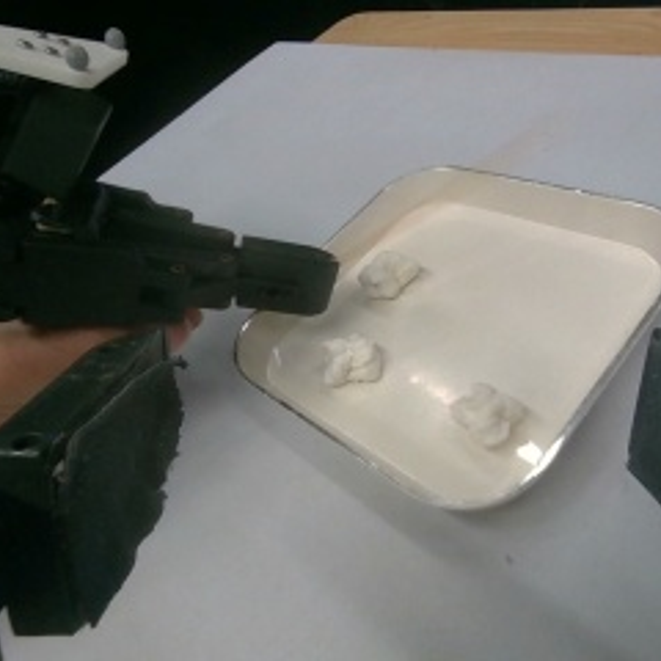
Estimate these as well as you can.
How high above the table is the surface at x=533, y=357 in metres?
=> Approximately 0.000 m.
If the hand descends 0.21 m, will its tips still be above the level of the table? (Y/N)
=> N.
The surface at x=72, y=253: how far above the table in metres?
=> Approximately 0.104 m.
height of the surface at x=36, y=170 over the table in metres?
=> Approximately 0.125 m.
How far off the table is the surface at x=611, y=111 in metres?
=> Approximately 0.000 m.
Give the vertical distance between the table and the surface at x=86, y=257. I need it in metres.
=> Approximately 0.101 m.
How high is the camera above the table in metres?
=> Approximately 0.188 m.
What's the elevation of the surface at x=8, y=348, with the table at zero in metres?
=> Approximately 0.088 m.
